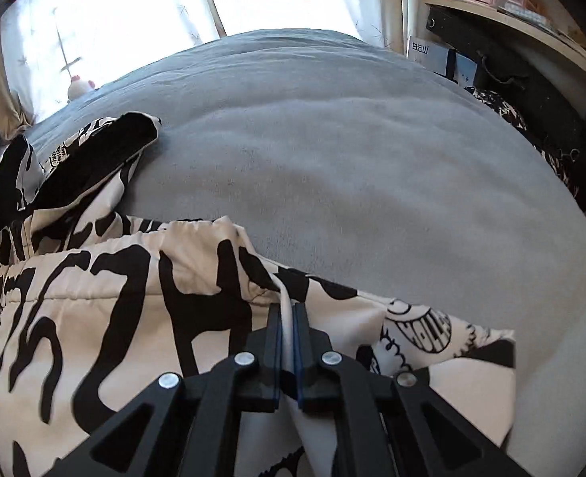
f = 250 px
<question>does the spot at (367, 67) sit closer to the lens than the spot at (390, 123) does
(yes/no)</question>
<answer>No.</answer>
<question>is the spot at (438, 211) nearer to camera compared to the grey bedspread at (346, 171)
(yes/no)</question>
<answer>Yes.</answer>
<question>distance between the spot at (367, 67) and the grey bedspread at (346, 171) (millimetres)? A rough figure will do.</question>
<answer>325</answer>
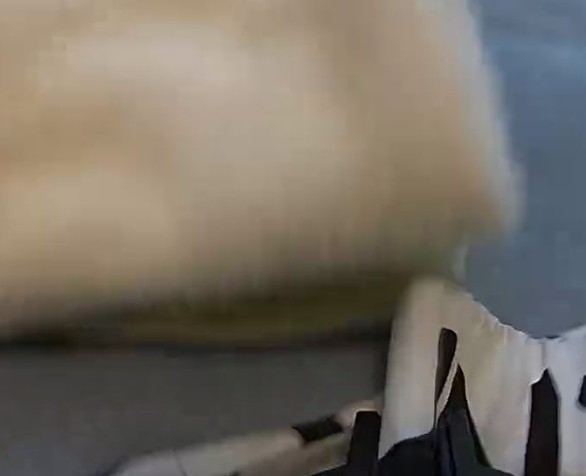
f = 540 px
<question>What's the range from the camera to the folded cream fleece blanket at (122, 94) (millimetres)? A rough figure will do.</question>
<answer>155</answer>
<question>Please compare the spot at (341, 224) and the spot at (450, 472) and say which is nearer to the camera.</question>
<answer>spot at (450, 472)</answer>
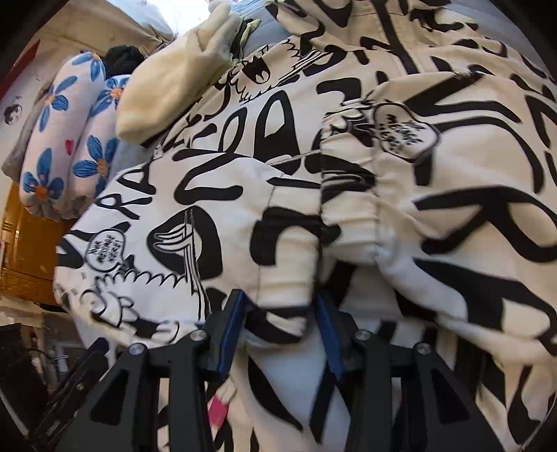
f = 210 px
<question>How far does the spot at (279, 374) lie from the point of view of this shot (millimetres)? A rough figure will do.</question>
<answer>102</answer>
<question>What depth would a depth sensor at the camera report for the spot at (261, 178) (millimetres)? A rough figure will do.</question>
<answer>139</answer>
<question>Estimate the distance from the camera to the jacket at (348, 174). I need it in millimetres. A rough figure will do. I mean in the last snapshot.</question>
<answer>108</answer>
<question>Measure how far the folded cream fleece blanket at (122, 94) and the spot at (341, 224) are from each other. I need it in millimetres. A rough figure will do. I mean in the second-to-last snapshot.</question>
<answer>86</answer>
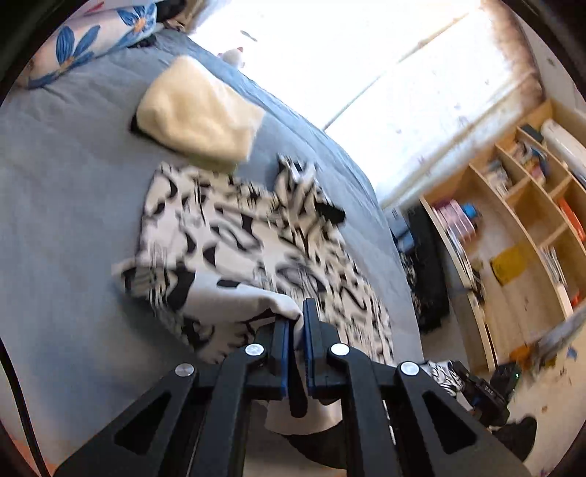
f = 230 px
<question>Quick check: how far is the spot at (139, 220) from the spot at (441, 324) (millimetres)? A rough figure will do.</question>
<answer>1592</answer>
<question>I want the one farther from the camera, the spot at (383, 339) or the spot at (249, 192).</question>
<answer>spot at (383, 339)</answer>
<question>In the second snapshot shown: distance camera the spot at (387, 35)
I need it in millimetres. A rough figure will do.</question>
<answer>120</answer>
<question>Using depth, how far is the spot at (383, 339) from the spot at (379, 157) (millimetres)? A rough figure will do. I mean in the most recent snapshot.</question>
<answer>1253</answer>
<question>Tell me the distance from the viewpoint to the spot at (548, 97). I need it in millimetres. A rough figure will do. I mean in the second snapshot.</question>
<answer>232</answer>
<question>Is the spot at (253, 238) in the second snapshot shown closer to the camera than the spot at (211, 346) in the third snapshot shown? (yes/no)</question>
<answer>No.</answer>
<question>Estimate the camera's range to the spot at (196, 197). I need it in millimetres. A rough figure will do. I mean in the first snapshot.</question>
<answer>169</answer>
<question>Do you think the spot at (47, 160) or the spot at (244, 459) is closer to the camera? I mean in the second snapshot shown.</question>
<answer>spot at (244, 459)</answer>
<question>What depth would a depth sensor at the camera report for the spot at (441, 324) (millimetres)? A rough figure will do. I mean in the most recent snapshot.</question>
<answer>1171</answer>
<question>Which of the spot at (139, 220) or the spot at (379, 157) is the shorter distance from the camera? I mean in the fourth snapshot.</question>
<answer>spot at (139, 220)</answer>
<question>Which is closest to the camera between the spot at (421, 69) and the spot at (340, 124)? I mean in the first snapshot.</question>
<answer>spot at (340, 124)</answer>
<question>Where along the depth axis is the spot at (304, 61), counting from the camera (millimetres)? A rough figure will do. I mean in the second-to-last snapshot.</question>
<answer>169</answer>
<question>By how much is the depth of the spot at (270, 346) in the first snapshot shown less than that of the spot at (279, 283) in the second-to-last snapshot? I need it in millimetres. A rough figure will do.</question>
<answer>33</answer>
